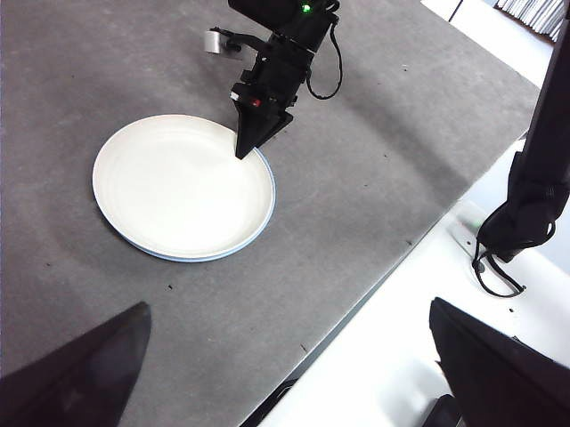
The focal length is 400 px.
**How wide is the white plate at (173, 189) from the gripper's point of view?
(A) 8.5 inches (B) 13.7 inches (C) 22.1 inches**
A

